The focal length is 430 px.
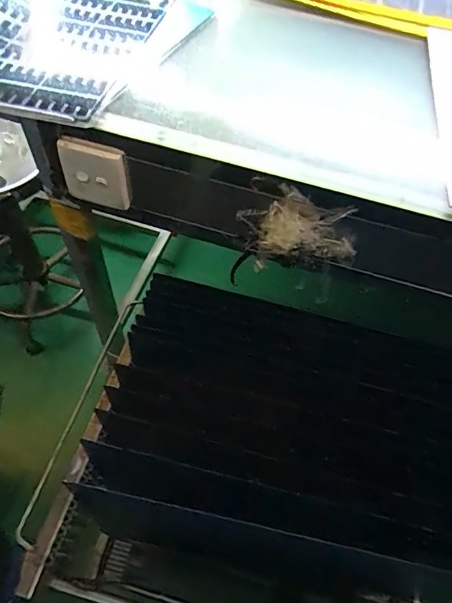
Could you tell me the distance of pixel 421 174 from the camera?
0.89m

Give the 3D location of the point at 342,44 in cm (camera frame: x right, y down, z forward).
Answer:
(21.4, -47.1, 78.9)

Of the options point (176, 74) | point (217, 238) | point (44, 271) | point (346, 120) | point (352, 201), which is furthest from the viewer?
point (44, 271)

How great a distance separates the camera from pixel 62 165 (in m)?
0.60

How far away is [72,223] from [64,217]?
0.01 metres

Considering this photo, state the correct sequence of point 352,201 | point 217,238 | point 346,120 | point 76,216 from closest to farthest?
point 352,201
point 217,238
point 76,216
point 346,120

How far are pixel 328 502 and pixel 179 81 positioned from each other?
106.5 cm

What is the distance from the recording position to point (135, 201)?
2.020 feet

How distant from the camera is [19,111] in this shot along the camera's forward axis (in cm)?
54.5

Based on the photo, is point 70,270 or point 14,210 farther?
point 70,270

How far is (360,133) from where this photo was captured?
0.90 meters

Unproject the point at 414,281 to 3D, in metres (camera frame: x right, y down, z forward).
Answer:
(0.253, -0.027, 0.581)

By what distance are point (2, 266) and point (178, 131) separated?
0.95m

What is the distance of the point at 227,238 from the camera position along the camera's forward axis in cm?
61.4

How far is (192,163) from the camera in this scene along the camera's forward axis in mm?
532

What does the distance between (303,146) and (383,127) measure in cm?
24.1

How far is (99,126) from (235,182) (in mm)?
182

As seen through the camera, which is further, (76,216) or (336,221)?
(76,216)

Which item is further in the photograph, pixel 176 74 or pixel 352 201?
pixel 176 74

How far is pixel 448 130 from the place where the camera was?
0.76m

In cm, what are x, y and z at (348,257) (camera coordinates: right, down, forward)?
(16.0, -5.7, 56.3)

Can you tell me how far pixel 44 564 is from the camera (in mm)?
462

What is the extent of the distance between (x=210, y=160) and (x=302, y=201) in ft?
0.40
